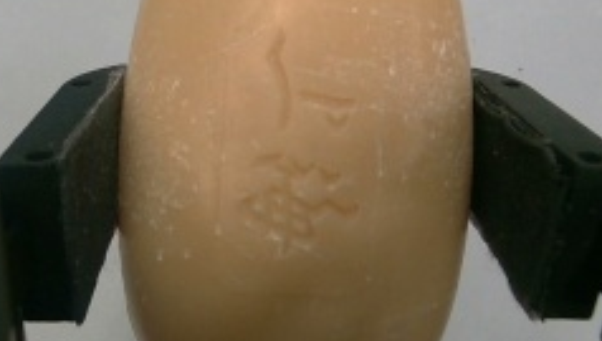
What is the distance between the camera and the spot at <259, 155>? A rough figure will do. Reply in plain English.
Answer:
The camera is 3 in from the spot at <259, 155>.
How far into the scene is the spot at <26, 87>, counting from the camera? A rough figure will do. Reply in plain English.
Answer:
7 in or so.
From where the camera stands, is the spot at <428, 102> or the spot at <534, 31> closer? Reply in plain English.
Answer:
The spot at <428, 102> is in front.
